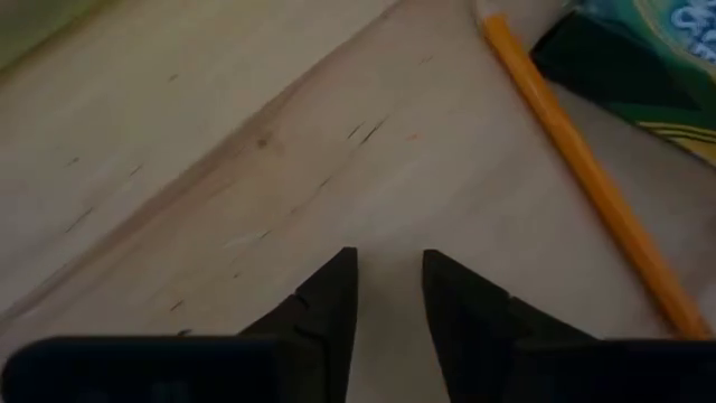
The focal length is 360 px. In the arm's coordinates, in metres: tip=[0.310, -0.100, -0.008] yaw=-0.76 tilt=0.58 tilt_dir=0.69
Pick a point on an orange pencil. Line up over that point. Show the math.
Orange pencil: pixel (679, 309)
Where the gripper would land: (393, 268)
Error right in the picture ≈ 0.085 m
Error up in the picture ≈ -0.012 m
Picture right, in the arm's axes = (cos(yaw), sin(yaw)) = (cos(-0.76), sin(-0.76)) = (0.725, -0.689)
Picture up, in the arm's axes = (-sin(yaw), cos(yaw)) = (0.689, 0.725)
Move = error right · picture right + error up · picture up = 0.085 · (0.725, -0.689) + (-0.012) · (0.689, 0.725) = (0.053, -0.067) m
Goal = tip + move = (0.310, -0.100) + (0.053, -0.067) = (0.363, -0.167) m
Distance to move = √(0.053² + (-0.067)²) = 0.085 m
Lined up already (within 0.02 m)? 0.085 ≥ 0.02, so no
